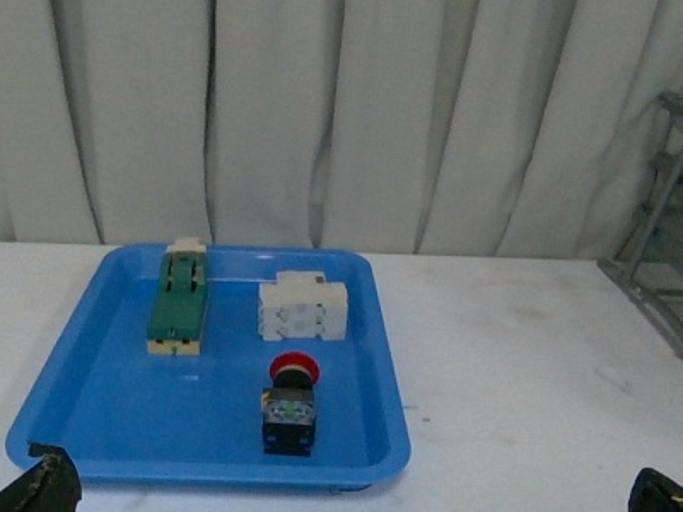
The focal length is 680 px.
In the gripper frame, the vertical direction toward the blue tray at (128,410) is down.
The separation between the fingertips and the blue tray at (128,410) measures 434 millimeters.
